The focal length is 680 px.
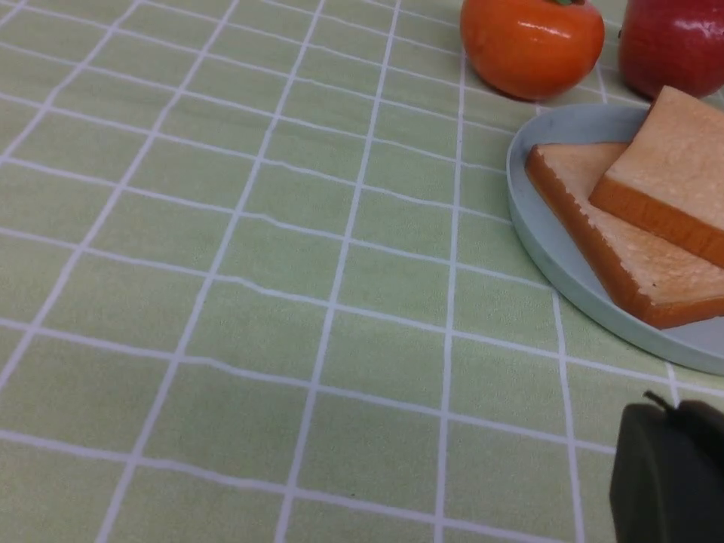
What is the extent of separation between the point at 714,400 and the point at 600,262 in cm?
7.5

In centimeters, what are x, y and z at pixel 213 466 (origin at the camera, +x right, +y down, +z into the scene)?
(-4.6, 6.1, 21.4)

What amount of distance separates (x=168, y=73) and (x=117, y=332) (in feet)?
0.553

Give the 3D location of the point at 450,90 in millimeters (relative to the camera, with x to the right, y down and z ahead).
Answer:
(53, -108, 404)

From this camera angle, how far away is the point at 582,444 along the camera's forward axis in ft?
0.805

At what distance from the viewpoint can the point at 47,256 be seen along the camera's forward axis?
25.9 cm

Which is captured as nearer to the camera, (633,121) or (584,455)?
(584,455)

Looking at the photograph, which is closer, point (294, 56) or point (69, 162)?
point (69, 162)

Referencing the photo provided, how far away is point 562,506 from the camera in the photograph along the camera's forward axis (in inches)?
8.93

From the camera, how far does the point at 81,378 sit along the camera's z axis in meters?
0.227

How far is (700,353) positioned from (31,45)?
341 mm

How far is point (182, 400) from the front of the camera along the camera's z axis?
228 millimetres

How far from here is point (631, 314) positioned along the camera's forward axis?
288 mm

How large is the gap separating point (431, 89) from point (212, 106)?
13.0cm

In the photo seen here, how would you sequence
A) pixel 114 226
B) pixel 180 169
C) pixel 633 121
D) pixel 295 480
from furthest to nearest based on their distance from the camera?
1. pixel 633 121
2. pixel 180 169
3. pixel 114 226
4. pixel 295 480

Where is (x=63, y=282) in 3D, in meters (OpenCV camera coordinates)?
(-0.107, 0.004, 0.252)

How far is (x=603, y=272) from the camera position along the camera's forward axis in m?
0.304

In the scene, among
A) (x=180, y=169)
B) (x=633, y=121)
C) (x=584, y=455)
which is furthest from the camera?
(x=633, y=121)

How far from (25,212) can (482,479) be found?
7.82 inches

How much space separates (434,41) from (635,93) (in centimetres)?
13.9

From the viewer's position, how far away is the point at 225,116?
1.117 ft

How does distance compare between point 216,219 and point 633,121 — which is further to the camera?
point 633,121

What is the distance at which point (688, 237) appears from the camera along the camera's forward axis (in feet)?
1.004
